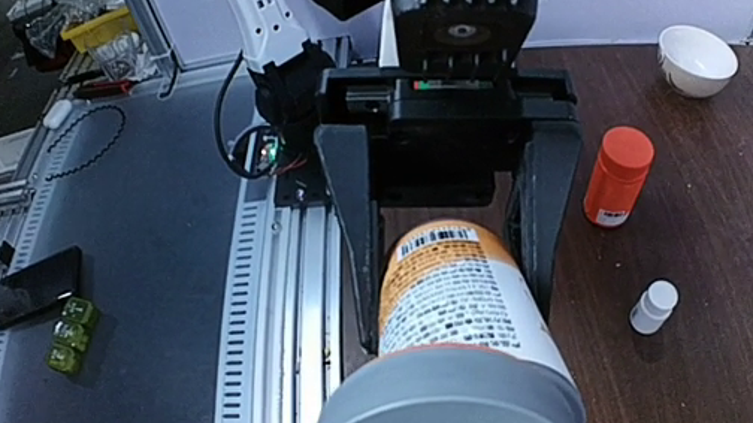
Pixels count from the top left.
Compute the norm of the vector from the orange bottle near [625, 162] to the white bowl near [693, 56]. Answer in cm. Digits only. 33.4
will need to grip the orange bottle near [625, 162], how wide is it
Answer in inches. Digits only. 2.0
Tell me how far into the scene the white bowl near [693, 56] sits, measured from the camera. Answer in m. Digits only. 0.647
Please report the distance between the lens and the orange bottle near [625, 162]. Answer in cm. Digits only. 44.9
